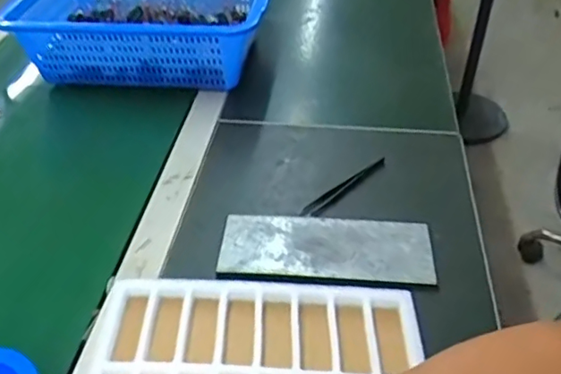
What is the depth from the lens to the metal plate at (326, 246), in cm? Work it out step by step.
Edge pixels: (220, 244), (433, 255)
Real span parallel to the image plane ≈ 20.3 cm
Span in pixels = sqrt((433 - 220)^2 + (255 - 244)^2) = 213 px
Focal length ≈ 570 px
Depth = focal length * real span / span in pixels = 570 * 20.3 / 213 = 54.3 cm
